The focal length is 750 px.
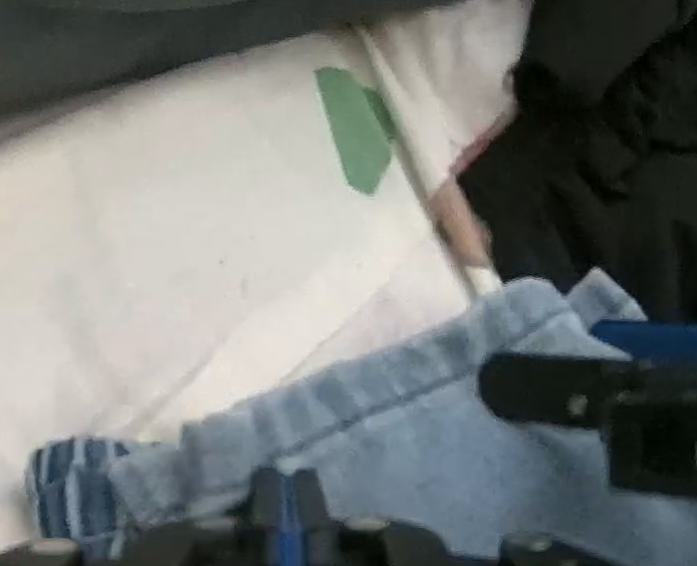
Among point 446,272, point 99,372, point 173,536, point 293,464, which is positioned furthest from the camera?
point 446,272

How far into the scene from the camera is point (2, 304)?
179 millimetres

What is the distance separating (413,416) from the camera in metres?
0.158

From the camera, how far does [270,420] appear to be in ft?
0.491

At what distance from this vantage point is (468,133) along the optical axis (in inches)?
11.01

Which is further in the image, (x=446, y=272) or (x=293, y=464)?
(x=446, y=272)

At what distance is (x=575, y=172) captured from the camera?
0.921 feet

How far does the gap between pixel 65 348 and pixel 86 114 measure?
0.079 meters

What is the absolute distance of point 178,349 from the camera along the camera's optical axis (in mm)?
197

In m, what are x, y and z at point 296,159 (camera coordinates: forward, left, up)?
(0.248, 0.017, 0.041)

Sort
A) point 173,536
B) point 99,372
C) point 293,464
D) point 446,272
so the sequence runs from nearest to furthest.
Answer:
point 173,536 < point 293,464 < point 99,372 < point 446,272

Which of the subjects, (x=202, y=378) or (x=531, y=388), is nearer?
(x=531, y=388)

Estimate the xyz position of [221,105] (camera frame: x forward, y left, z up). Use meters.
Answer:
(0.244, 0.042, 0.059)

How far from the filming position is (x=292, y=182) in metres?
0.243

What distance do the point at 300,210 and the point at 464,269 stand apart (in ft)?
0.201

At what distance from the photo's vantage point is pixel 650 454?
12.1cm

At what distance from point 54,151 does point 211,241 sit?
54 mm

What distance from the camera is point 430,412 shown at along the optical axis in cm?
15.9

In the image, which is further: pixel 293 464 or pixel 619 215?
pixel 619 215

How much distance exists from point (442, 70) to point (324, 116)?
57mm

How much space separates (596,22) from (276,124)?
14.1 centimetres

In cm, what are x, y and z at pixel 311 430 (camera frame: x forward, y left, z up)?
(15.1, 0.7, -3.0)

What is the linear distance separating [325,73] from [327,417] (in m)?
0.161
